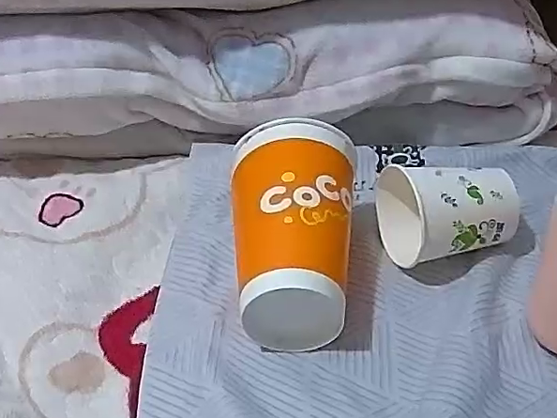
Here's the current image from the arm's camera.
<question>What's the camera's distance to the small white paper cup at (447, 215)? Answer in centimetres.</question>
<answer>About 42.3 cm.</answer>
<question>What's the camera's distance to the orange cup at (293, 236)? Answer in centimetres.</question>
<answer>About 39.1 cm.</answer>
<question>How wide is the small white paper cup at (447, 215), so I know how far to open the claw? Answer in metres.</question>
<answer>0.057 m or so.</answer>
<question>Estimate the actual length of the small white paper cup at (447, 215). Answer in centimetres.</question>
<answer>It measures roughly 9.7 cm.</answer>
